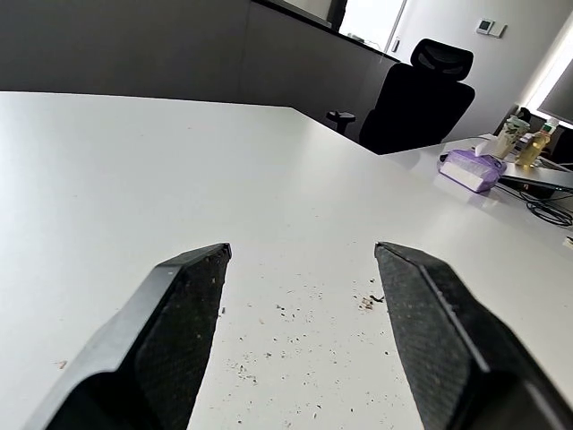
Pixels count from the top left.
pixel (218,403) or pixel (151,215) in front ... Pixel (218,403)
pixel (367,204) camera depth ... 0.377 m
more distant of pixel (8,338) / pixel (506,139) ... Pixel (506,139)
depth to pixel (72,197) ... 0.220 m
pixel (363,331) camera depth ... 0.200 m
